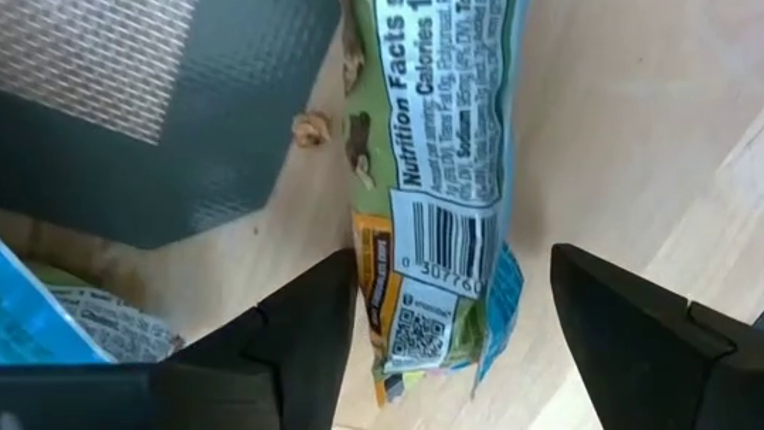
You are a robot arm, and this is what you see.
If this photo were mirrored horizontally, would the blue bar @ (21, 295) appear to the right or left of the green-wrapped granola bar @ (438, 118)? -> Right.
If the green-wrapped granola bar @ (438, 118) and the blue bar @ (21, 295) were packed in a box in reverse order from how the photo shows them, which side would the green-wrapped granola bar @ (438, 118) be on, right or left? -> Left.
